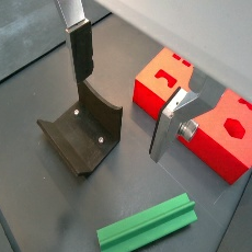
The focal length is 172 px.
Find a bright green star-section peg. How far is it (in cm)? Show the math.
Position in the image: (147, 228)
Endpoints: (100, 247), (194, 206)
Span in the image = √((194 − 100)² + (247 − 206)²) = 103 px
Real span ≈ 14.9 cm
Distance from the camera = focal length × real span ÷ span in the image = 172 × 14.9 ÷ 103 = 24.9 cm
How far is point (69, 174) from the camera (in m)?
0.310
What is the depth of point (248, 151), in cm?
27.6
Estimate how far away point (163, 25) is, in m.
0.070
